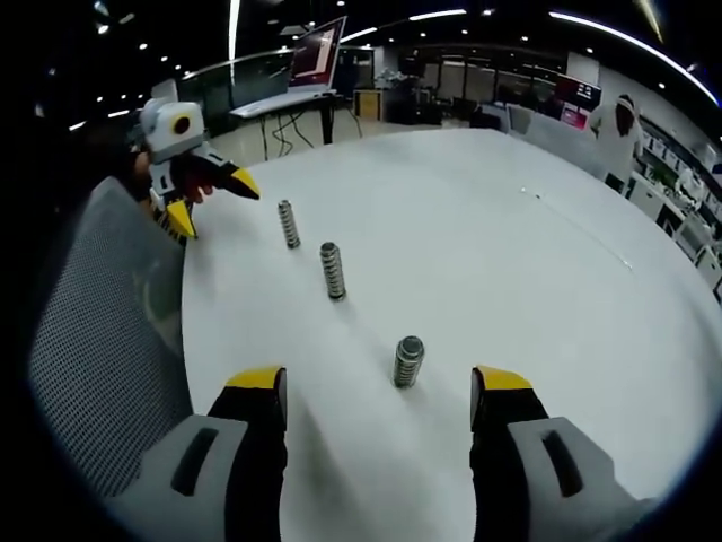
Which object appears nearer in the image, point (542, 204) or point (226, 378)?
point (226, 378)

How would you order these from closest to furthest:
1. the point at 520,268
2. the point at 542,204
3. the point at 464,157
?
the point at 520,268, the point at 542,204, the point at 464,157

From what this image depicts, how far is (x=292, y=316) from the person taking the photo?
0.203 m

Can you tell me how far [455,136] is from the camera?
0.717m

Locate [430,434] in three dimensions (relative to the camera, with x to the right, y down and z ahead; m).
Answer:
(0.041, 0.112, 0.127)

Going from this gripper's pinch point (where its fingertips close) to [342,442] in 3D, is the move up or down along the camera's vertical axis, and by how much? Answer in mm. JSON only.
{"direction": "down", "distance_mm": 54}

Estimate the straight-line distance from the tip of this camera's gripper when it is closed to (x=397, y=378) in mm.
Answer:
31

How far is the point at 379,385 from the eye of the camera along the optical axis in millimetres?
156

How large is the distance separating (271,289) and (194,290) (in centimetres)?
10.7

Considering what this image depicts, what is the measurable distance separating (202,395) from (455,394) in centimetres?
20.1

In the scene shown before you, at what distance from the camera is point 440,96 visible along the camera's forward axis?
11.862ft

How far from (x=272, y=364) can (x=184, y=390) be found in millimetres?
105

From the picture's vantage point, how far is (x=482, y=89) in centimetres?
327.0

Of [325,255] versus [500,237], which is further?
[500,237]

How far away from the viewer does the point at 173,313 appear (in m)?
0.210

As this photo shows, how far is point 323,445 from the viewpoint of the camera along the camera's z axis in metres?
0.123

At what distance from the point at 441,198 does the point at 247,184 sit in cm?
28.4

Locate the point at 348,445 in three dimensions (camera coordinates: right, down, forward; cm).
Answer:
(-1.3, 11.7, 12.4)

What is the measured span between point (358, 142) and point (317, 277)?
1.730 feet

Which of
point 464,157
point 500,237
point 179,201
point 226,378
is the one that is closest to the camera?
point 226,378

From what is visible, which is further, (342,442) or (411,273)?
(411,273)

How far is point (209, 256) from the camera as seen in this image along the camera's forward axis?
0.883 ft

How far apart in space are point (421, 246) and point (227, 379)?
0.241m

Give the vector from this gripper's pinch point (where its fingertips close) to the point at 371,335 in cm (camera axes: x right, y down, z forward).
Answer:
(-0.1, -0.6, 6.3)

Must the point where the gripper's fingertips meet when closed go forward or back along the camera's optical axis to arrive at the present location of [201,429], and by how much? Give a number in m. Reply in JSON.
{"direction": "back", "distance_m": 0.078}

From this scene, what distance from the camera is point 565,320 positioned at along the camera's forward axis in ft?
0.593

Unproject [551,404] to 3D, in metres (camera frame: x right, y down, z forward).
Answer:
(0.146, 0.110, 0.124)
